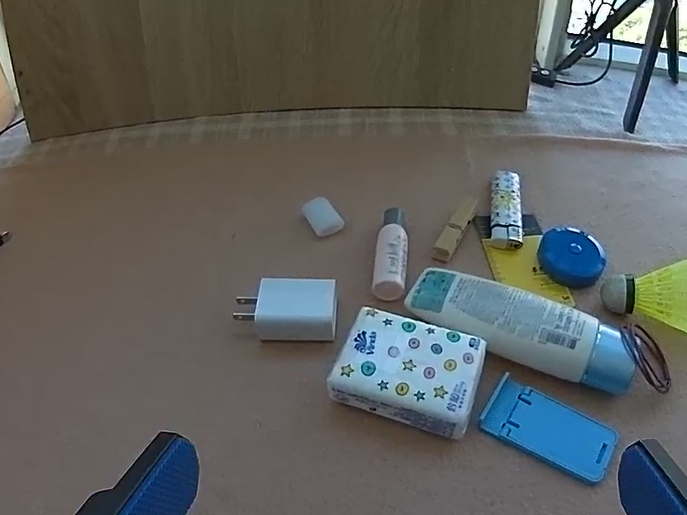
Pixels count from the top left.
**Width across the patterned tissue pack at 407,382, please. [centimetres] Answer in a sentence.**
The patterned tissue pack at 407,382 has a width of 7.5 centimetres.

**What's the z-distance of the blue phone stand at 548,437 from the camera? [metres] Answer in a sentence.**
The blue phone stand at 548,437 has a depth from the camera of 0.266 metres.

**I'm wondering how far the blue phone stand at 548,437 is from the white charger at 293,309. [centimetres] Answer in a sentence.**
As the crow flies, the white charger at 293,309 to the blue phone stand at 548,437 is 16.2 centimetres.

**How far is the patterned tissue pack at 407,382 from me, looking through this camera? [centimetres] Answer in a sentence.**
From where the picture was taken, the patterned tissue pack at 407,382 is about 26.0 centimetres away.

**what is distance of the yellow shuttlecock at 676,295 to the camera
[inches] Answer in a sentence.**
The depth of the yellow shuttlecock at 676,295 is 11.6 inches.

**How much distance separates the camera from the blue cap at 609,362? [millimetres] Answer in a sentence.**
From the lens, the blue cap at 609,362 is about 273 millimetres away.

